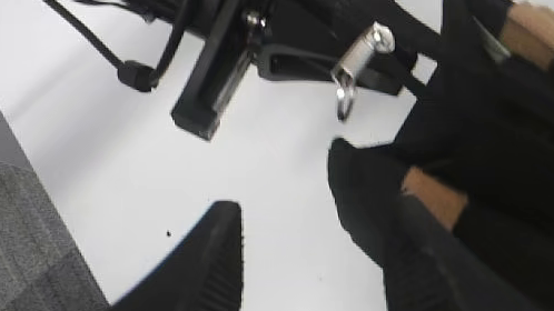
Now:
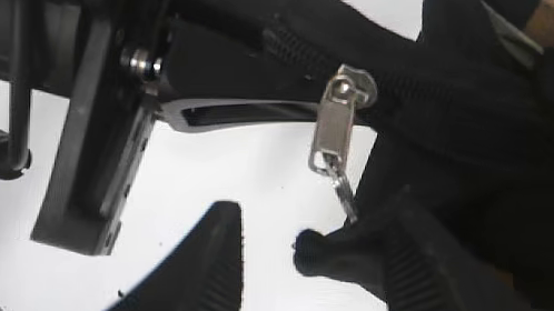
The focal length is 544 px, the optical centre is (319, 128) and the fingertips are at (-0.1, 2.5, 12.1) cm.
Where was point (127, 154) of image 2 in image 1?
[231, 78]
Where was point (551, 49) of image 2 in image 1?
[514, 53]
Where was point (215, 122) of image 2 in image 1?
[287, 74]
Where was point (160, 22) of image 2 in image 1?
out of view
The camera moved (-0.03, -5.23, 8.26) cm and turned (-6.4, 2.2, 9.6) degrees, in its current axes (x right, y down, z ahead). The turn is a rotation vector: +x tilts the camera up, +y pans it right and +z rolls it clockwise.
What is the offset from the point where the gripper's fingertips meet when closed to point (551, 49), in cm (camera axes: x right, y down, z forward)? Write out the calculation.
In image 1: (514, 53)
Lens distortion: small
Corrected for the turn = (514, 53) rotated by (6.4, -2.2, -9.6) degrees = (475, -39)
Shift in y = -39 - 49 = -88 px
Pixels from centre = -39 - 128 = -167 px
Depth = (focal length * move down - pixels from centre * move ahead) / shift = (544 * (-5.23) - (-167) * 8.26) / (-88) = (-2845.12 - (-1379.42)) / (-88) = -1465.7 / (-88) = 16.7 cm
Right of the camera = (x - centre x) * depth / focal length = (551 - 319) * 16.7 / 544 = 7.1 cm
Down from the camera = (y - centre y) * depth / focal length = (49 - 128) * 16.7 / 544 = -2.4 cm
Offset = (right, down, depth) - fingertips = (7.1, -2.4, 16.7) - (-0.1, 2.5, 12.1) = (7.2, -4.9, 4.6) cm
Would closing now pinch that exact spot? no
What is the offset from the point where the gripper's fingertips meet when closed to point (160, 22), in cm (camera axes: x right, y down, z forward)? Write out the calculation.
In image 1: out of view, so can't triangulate
Estimated depth ~ 14.6 cm
Right of the camera = (x - centre x) * depth / focal length = (160 - 319) * 14.6 / 544 = -4.3 cm
Down from the camera = (y - centre y) * depth / focal length = (22 - 128) * 14.6 / 544 = -2.8 cm
Offset = (right, down, depth) - fingertips = (-4.3, -2.8, 14.6) - (-0.1, 2.5, 12.1) = (-4.2, -5.3, 2.5) cm
Would closing now pinch that exact spot? no
